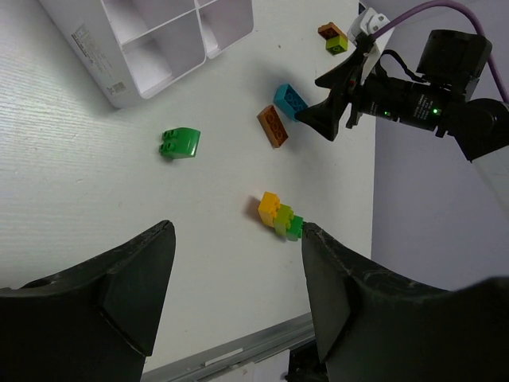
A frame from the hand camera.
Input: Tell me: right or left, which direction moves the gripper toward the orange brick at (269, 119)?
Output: right
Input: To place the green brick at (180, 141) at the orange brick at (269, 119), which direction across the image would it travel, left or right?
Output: right
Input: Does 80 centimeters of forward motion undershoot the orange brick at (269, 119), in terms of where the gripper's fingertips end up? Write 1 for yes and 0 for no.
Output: 0
